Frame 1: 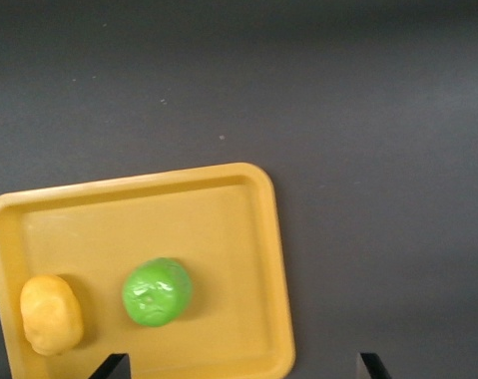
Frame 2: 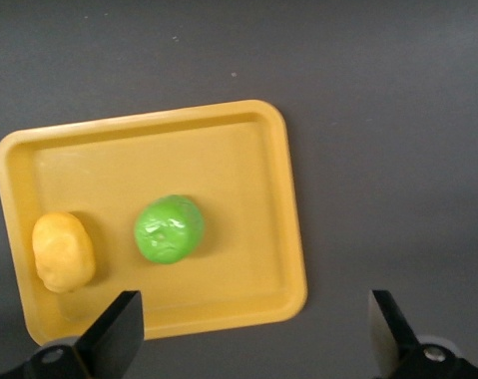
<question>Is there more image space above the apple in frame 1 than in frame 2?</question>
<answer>yes</answer>
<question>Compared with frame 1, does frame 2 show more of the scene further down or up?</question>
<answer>down</answer>
